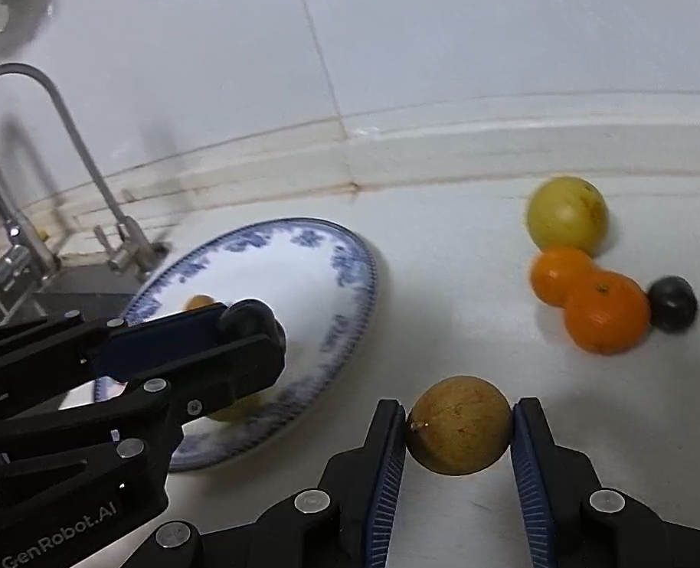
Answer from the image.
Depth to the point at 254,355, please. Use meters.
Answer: 0.154 m or so.
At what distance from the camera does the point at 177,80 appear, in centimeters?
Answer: Approximately 40.7 cm.
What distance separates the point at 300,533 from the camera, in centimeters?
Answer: Depth: 6.9 cm.
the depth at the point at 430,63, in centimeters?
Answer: It's 31.7 cm away.
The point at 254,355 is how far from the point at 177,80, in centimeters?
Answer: I'd say 36.1 cm.
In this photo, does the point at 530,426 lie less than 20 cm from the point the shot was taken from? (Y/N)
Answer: Y
